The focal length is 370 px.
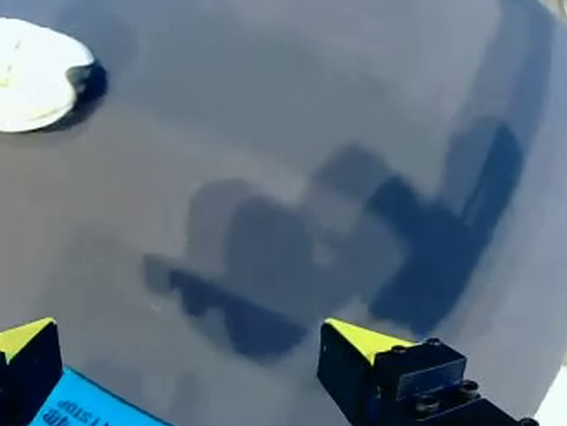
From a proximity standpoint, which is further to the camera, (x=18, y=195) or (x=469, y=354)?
(x=469, y=354)

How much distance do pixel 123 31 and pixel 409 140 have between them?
0.299m

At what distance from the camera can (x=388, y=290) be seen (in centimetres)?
31.8

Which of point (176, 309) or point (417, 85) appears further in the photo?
point (417, 85)

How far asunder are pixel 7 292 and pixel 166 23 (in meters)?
0.320

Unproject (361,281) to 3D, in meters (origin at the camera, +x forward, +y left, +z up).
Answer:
(0.316, -0.070, -0.060)

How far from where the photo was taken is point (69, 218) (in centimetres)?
29.3

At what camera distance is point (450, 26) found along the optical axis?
13.36 inches

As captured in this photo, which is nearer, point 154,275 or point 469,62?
point 154,275

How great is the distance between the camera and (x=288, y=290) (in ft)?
1.016

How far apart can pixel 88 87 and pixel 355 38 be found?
268 millimetres

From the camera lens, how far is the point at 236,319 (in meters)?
0.304

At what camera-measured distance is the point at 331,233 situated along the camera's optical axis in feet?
1.034

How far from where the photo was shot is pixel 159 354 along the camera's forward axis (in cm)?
29.6

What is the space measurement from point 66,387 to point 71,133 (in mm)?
241

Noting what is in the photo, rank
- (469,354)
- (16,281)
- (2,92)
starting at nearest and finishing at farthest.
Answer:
(2,92) → (16,281) → (469,354)

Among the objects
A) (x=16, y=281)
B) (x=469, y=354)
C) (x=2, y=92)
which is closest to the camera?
(x=2, y=92)

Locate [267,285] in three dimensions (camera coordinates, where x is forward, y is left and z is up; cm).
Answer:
(30.8, 1.2, -6.2)

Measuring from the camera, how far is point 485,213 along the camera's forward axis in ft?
1.088

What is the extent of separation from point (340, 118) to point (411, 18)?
5.90 inches

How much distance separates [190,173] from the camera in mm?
306

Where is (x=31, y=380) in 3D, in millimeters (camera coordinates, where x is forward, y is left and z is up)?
(74, 65, -48)

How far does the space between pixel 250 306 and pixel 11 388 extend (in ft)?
0.812
